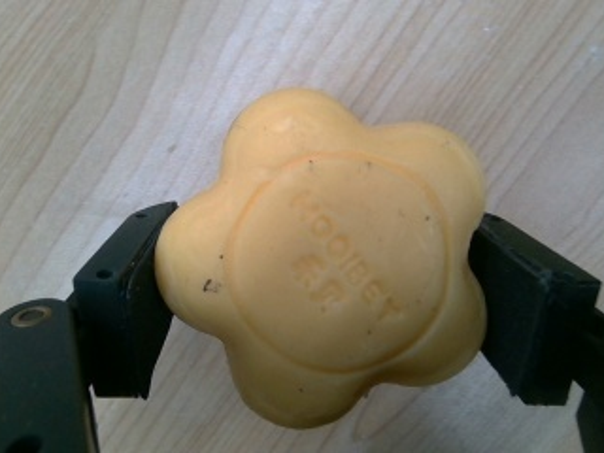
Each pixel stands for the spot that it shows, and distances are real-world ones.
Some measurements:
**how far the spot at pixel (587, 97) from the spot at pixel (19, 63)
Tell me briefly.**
Roughly 0.160m.

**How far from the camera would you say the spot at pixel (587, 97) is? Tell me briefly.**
It's about 0.116m away.

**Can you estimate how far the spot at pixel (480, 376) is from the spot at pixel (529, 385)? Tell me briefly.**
0.053m

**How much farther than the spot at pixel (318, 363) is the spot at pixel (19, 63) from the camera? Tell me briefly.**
It's 0.046m deeper.

